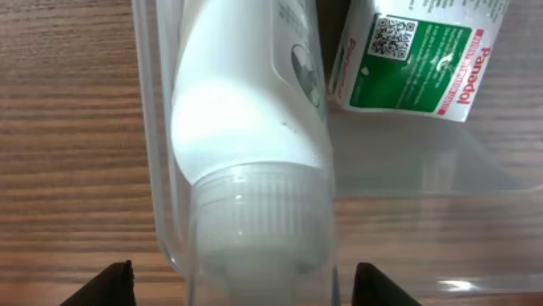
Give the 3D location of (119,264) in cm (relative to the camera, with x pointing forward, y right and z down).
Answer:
(9.0, -3.2, 2.4)

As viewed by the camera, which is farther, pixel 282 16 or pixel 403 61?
pixel 403 61

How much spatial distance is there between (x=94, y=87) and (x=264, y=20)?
126 mm

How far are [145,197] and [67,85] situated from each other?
0.213 feet

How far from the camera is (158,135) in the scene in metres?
0.19

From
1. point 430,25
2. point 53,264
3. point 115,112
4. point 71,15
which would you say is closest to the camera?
point 430,25

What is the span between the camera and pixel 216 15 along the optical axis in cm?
7.8

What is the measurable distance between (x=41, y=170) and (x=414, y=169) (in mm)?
179

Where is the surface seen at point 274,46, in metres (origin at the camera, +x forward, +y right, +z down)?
(0.078, 0.001, -0.020)

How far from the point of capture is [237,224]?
0.07 m

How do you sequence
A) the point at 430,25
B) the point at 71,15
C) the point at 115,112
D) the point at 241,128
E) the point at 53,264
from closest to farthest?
the point at 241,128, the point at 430,25, the point at 71,15, the point at 115,112, the point at 53,264

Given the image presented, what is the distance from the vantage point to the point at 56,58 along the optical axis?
6.80 inches

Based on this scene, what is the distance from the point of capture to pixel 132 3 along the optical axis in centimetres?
16.4

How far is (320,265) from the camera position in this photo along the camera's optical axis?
7.7cm

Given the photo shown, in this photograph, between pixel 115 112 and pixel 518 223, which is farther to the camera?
pixel 518 223

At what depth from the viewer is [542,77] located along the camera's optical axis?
19.4 cm

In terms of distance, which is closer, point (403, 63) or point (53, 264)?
point (403, 63)

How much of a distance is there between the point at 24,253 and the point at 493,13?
0.24m

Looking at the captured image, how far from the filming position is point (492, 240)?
238 mm

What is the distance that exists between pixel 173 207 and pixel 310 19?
0.465 feet

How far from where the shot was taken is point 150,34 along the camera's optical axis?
0.17 meters

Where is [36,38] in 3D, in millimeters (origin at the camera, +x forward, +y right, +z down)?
(168, -97, -47)
